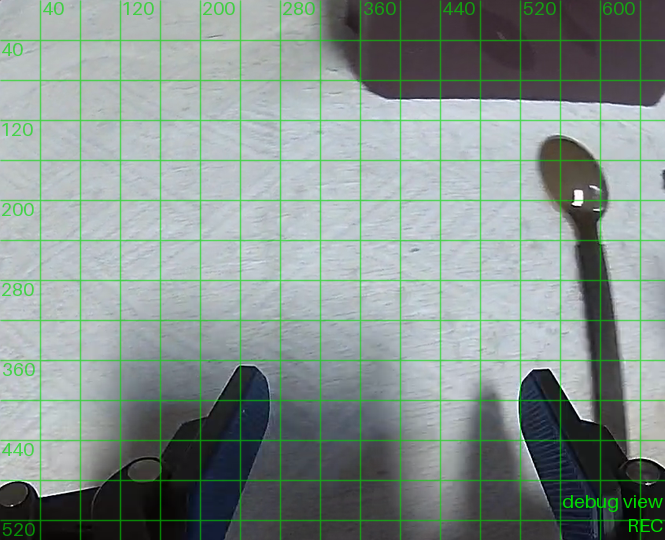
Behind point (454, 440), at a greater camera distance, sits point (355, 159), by 5.2 centimetres.
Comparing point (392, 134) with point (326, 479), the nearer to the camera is point (326, 479).
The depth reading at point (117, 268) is 16.0 centimetres.
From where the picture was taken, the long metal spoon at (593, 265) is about 16.3 centimetres away.
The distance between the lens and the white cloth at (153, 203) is 17.4 centimetres.
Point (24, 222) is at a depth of 16.8 centimetres.
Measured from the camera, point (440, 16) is 16.8 centimetres away.
